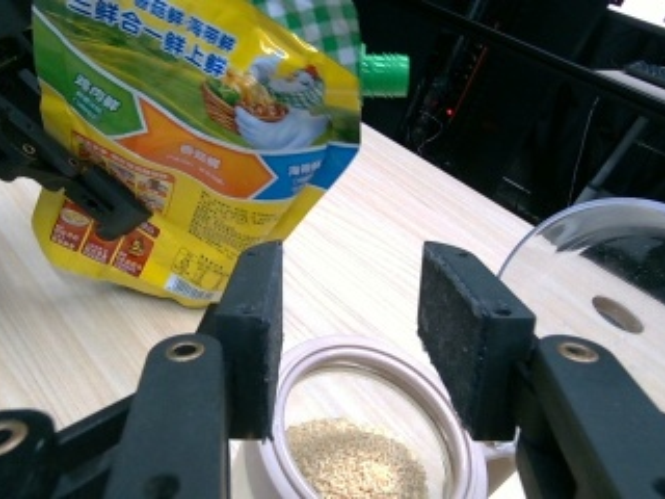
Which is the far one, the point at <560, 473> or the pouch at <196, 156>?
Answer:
The pouch at <196, 156>
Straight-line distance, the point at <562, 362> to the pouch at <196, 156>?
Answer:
18.0 cm
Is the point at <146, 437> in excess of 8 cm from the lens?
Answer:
No
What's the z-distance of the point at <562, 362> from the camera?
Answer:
6.8 cm
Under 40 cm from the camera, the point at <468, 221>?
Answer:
No
